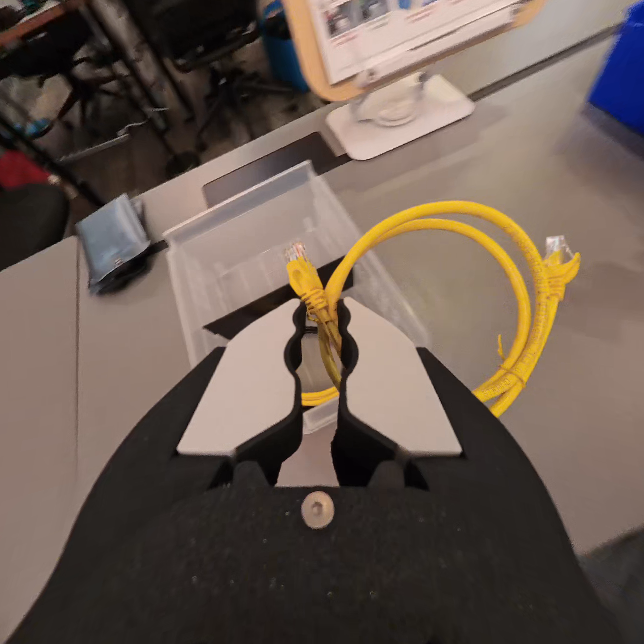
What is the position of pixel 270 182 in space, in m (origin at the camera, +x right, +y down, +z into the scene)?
(-0.067, -0.182, 0.353)

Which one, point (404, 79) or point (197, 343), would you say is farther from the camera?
point (404, 79)

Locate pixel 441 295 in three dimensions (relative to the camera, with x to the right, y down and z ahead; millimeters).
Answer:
(156, -34, 353)

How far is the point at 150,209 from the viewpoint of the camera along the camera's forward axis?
540mm

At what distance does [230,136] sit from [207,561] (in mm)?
2198

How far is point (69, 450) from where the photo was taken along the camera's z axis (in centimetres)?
37.3

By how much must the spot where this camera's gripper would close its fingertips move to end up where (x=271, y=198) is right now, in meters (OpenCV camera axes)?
(-0.068, -0.160, 0.227)

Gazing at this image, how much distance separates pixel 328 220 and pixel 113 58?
285.3cm

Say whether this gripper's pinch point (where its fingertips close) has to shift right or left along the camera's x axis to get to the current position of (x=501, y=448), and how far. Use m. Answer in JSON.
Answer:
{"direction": "right", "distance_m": 0.043}

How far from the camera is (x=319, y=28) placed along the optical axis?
1.059 feet

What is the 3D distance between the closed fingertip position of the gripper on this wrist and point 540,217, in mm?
396

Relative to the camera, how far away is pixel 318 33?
32.5cm

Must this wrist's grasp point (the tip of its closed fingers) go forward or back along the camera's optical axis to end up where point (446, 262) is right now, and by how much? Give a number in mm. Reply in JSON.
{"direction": "forward", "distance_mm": 227}

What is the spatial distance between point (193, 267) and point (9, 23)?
7.138ft

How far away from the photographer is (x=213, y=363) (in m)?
0.09

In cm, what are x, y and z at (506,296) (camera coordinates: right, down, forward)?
(23.0, -3.2, 33.6)

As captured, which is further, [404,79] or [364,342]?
[404,79]

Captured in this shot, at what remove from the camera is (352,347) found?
0.312 ft

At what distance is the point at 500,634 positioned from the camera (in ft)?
0.12

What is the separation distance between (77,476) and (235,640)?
0.47 m

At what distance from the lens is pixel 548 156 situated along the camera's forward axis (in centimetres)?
40.2

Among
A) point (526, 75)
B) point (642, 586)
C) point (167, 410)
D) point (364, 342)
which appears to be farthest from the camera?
point (526, 75)

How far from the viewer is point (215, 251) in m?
0.40

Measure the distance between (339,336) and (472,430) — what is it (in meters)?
0.08

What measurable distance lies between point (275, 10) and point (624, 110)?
7.264ft

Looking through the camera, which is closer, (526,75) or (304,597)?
(304,597)

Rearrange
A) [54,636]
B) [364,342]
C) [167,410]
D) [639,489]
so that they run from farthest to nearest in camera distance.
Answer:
1. [639,489]
2. [364,342]
3. [167,410]
4. [54,636]
